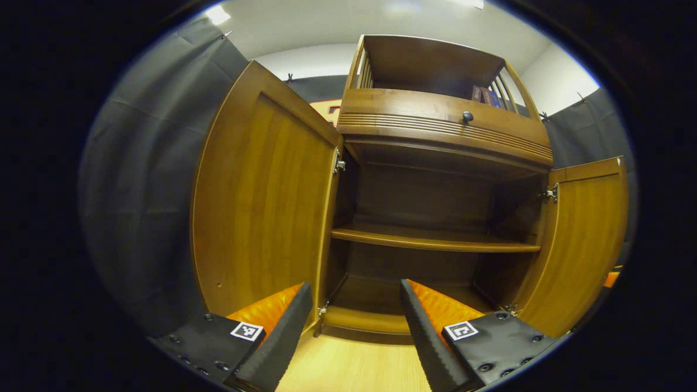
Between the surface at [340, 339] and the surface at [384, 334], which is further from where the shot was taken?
surface at [340, 339]
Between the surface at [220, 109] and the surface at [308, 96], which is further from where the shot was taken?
surface at [308, 96]
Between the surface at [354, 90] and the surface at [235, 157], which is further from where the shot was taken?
surface at [354, 90]
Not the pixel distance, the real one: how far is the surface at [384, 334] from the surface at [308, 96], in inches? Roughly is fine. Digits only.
53
